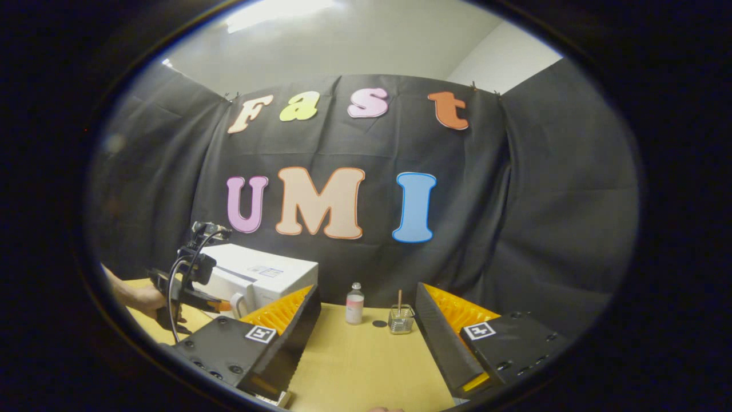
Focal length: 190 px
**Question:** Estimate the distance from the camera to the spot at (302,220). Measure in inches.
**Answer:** 27.8in.

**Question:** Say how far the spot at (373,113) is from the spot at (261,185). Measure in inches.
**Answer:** 24.6in.

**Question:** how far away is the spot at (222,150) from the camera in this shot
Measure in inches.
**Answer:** 28.8in.

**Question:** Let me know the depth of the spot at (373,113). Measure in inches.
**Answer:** 28.2in.

